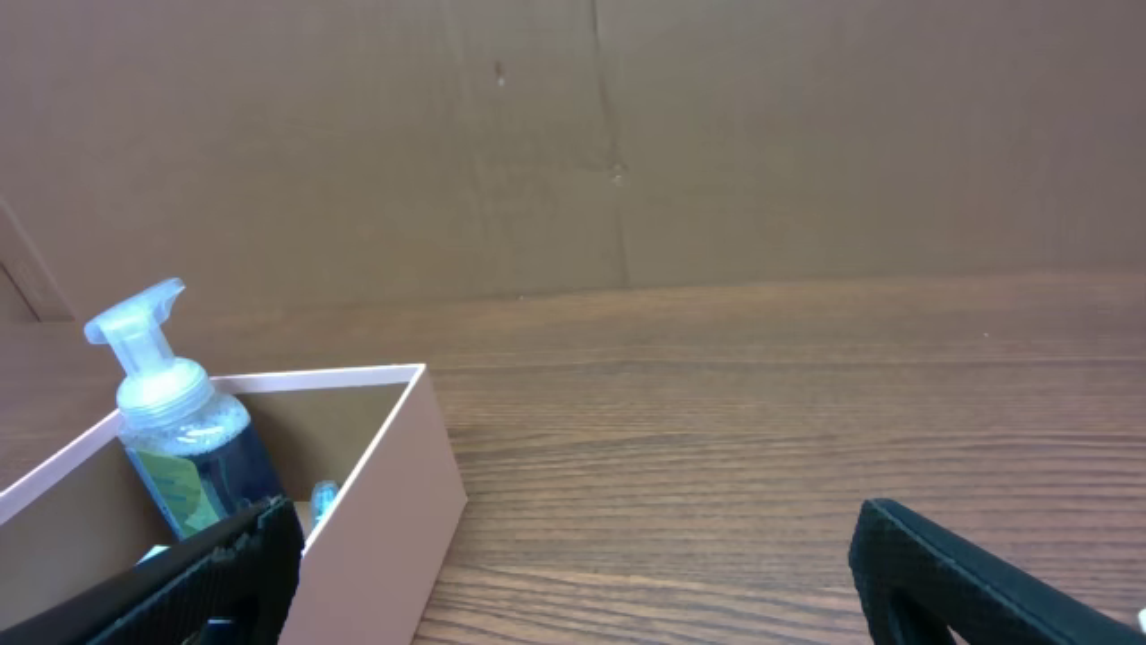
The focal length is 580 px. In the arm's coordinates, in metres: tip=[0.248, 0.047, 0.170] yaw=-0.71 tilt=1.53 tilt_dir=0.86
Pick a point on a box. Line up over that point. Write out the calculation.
Box: pixel (348, 421)
Spot straight below the gripper: below the picture
Offset right in the picture ≈ -0.156 m
Offset up in the picture ≈ 0.222 m
Picture right, in the arm's axes = (cos(yaw), sin(yaw)) = (cos(-0.71), sin(-0.71)) = (0.758, -0.652)
Picture up, in the arm's axes = (-sin(yaw), cos(yaw)) = (0.652, 0.758)
Move = offset right × picture right + offset up × picture up = -0.156 × (0.758, -0.652) + 0.222 × (0.652, 0.758) = (0.026, 0.270) m
New position = tip + move = (0.248, 0.047) + (0.026, 0.270) = (0.274, 0.317) m
Length of the move = √(0.026² + 0.270²) = 0.271 m
Lined up before the move (within 0.02 m)? 0.271 ≥ 0.02, so no
